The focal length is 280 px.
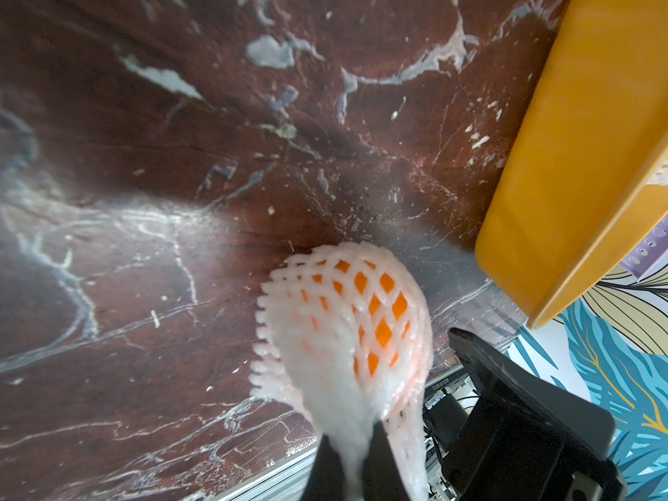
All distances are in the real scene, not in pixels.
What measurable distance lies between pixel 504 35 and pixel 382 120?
0.065m

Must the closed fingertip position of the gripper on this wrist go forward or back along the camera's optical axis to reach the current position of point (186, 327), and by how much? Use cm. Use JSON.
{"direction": "forward", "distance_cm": 2.7}

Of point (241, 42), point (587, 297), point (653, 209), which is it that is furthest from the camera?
point (587, 297)

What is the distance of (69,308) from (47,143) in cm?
5.0

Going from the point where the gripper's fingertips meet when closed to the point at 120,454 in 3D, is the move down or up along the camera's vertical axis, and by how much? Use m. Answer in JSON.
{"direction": "down", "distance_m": 0.046}

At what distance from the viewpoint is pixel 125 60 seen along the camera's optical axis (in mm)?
67

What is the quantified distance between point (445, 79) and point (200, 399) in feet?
0.618

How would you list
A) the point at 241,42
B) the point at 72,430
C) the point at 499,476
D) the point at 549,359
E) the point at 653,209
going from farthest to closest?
the point at 549,359 > the point at 653,209 > the point at 499,476 > the point at 72,430 > the point at 241,42

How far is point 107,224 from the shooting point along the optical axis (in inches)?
3.36

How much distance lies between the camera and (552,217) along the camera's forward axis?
0.449 ft

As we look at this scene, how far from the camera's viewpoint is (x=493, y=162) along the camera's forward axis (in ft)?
0.539

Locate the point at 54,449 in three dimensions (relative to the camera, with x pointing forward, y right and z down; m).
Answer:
(0.125, -0.116, 0.078)

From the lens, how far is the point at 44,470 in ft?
0.427

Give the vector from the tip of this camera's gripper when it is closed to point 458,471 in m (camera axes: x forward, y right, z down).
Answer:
(0.066, 0.067, 0.072)

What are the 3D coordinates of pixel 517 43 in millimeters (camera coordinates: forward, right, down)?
(120, 83, -87)

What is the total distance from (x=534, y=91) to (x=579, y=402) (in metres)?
0.146

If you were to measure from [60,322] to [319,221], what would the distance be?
9.2cm

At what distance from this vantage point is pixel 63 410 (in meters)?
0.116

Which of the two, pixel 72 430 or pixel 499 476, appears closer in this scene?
pixel 72 430

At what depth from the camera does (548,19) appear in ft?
0.395

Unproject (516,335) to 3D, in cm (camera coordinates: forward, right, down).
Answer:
(61.0, 41.7, 18.1)

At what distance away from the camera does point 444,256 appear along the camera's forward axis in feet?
0.670

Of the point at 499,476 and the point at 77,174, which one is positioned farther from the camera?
the point at 499,476

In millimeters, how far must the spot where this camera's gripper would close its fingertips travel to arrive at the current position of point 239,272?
66

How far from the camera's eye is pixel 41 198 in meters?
0.075

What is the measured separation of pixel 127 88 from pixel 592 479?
9.25 inches

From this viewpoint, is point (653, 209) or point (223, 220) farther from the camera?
point (653, 209)
